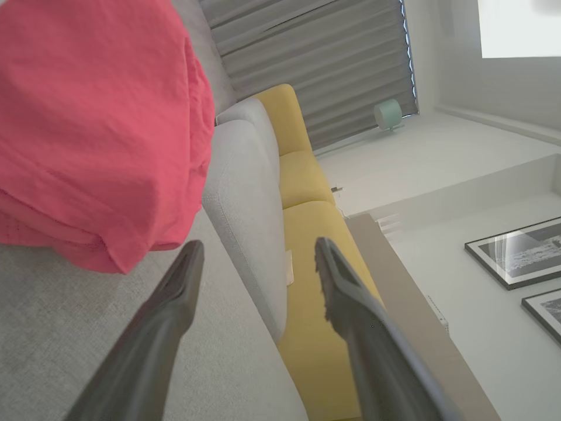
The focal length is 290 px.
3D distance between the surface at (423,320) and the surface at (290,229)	74.9 centimetres
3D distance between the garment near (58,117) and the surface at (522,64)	325.7 centimetres
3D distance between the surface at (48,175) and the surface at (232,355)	30.8 centimetres
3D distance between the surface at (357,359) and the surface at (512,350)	165.1 centimetres
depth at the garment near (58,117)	12.8 centimetres
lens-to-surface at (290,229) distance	157.7 centimetres
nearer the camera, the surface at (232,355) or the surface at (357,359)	The surface at (357,359)
